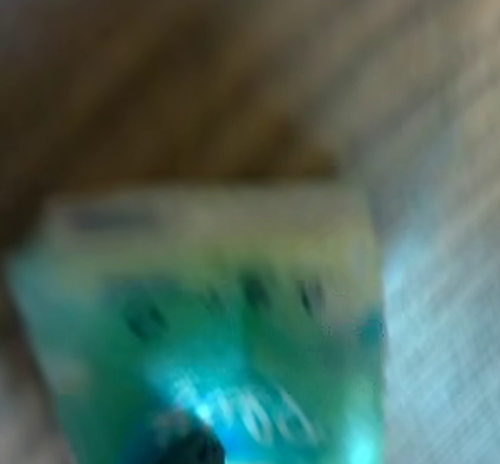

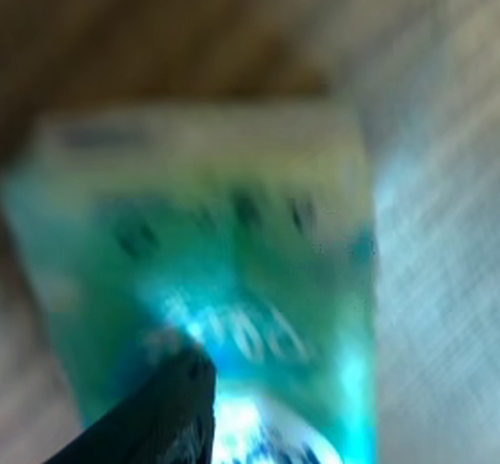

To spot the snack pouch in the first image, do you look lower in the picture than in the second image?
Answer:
yes
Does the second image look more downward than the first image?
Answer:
yes
